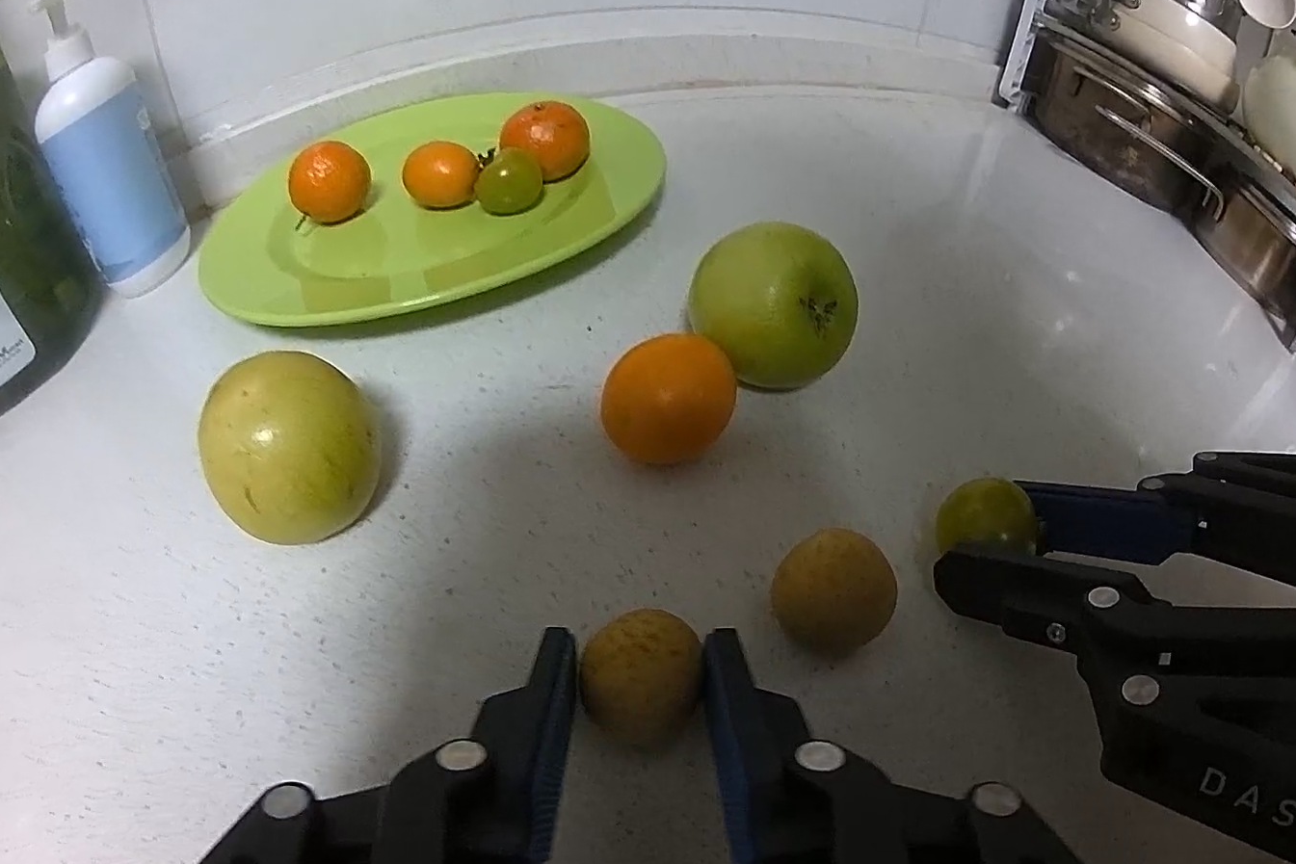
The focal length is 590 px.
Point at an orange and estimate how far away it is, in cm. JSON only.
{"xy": [666, 398], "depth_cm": 14.3}
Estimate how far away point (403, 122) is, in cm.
27.8
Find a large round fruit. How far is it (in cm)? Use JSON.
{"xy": [290, 447], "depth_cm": 11.7}
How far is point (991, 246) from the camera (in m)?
0.249
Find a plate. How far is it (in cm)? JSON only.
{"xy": [279, 265], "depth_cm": 20.6}
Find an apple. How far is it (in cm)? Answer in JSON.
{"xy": [773, 303], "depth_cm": 14.7}
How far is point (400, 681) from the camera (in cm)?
12.6
